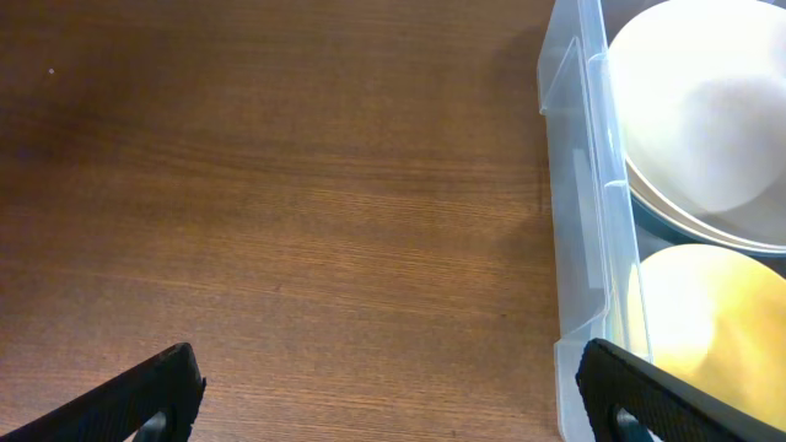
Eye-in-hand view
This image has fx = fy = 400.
The distance between the lens and the container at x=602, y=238 is 196 millimeters.
With the gripper as reference, the container sits to the right.
